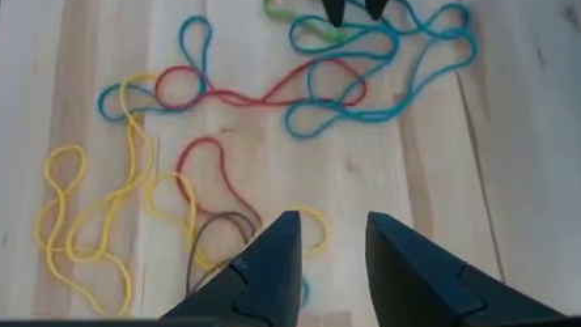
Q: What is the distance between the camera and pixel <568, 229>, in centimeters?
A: 24.2 cm
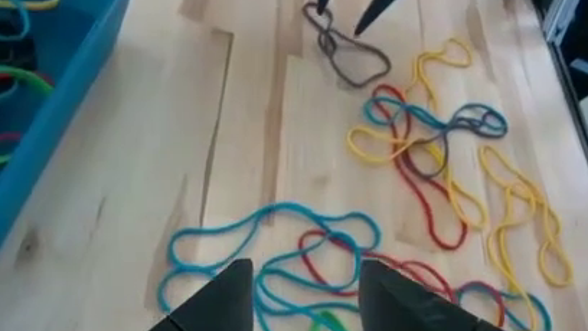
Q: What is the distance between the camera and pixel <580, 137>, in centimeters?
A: 48.6 cm
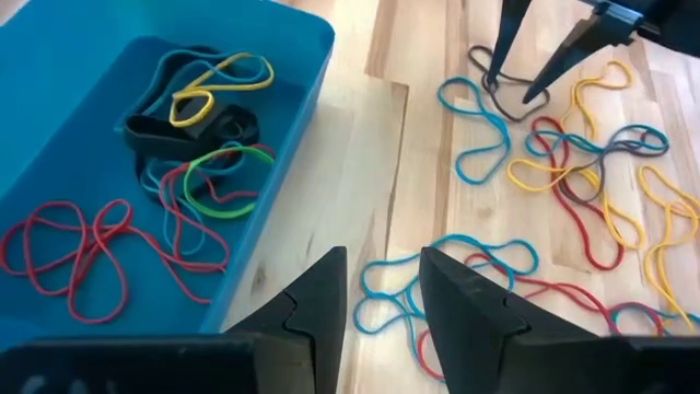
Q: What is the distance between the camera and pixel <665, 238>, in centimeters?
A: 29.8 cm
